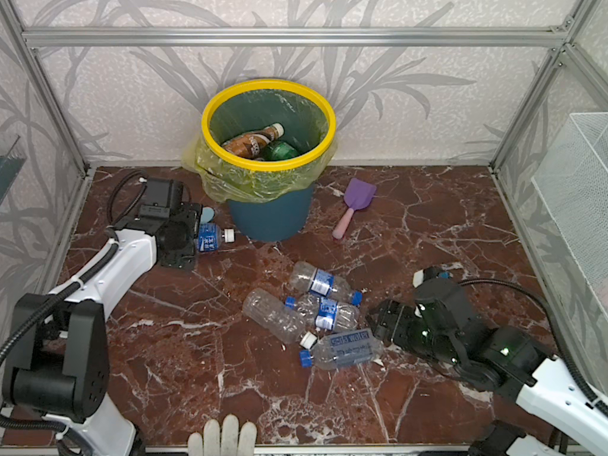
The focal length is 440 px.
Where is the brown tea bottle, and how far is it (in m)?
(245, 146), 0.978 m
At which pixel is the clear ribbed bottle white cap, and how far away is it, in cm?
(287, 323), 87.7 cm
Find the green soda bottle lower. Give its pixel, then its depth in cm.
(273, 151), 102.4 cm
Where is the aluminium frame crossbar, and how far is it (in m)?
(36, 38), 0.960 m
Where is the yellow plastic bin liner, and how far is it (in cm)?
(232, 185), 88.1 cm
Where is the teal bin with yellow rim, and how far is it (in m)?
(286, 220), 1.113 m
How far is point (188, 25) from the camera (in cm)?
97.3
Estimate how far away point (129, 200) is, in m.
1.166
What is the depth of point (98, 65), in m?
1.041
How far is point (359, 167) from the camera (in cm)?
123.7
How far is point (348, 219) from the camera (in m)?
1.102
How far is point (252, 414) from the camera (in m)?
0.821
